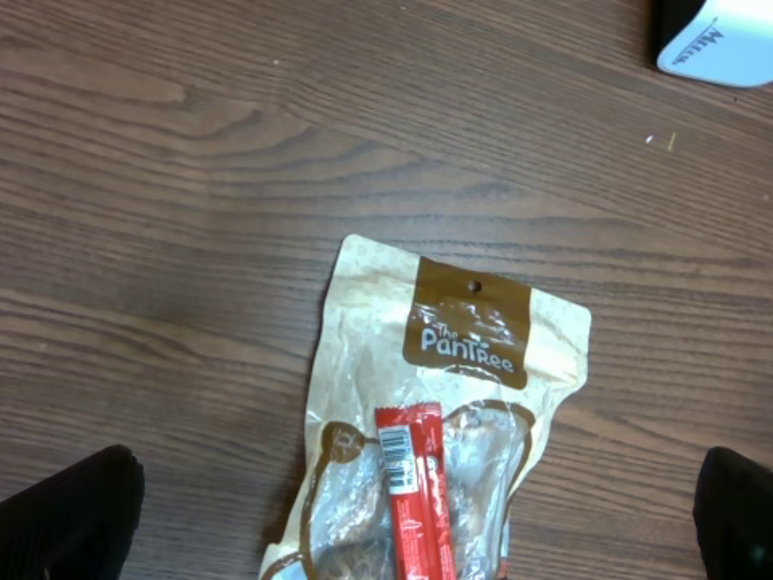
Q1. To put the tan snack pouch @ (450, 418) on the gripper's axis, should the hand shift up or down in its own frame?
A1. Move the gripper down.

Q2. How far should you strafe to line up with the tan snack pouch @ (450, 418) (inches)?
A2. I'd say 0.8 inches right.

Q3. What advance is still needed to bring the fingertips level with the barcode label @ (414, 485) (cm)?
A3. 12.1 centimeters more.

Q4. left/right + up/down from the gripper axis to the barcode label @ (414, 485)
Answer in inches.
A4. It's 0.1 inches right and 5.1 inches down in the gripper's frame.

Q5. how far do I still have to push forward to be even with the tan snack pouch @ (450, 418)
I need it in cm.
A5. 14.4 centimeters more.

